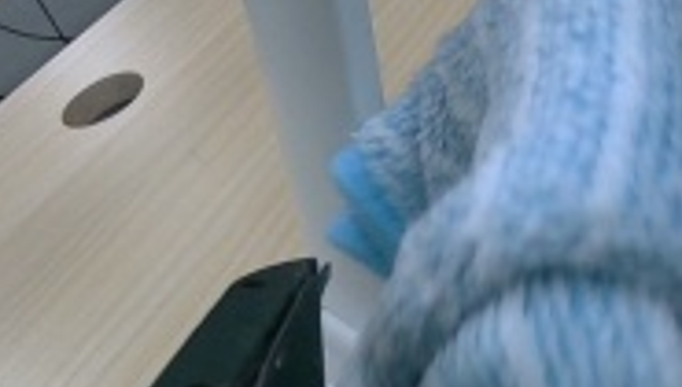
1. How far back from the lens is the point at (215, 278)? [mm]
It's about 328mm away.
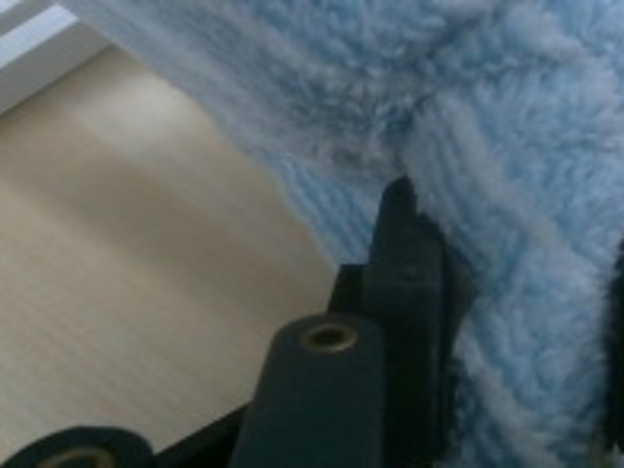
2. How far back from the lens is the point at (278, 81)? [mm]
It's about 88mm away.
